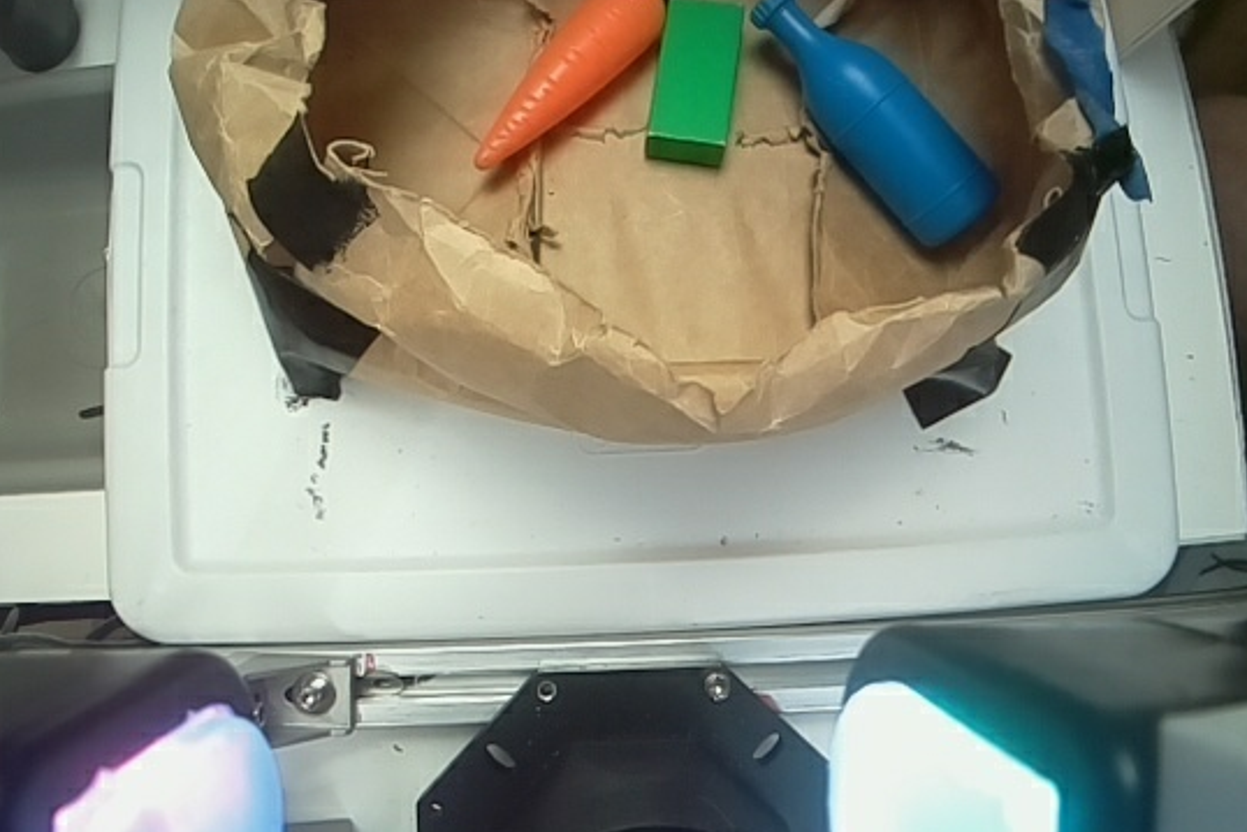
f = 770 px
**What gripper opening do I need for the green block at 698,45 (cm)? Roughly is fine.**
approx. 3 centimetres

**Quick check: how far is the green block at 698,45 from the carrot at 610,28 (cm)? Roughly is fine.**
approx. 3 centimetres

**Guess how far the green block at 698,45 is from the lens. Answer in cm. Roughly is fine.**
approx. 28 centimetres

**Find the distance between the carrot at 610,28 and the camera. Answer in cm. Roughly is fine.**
approx. 27 centimetres

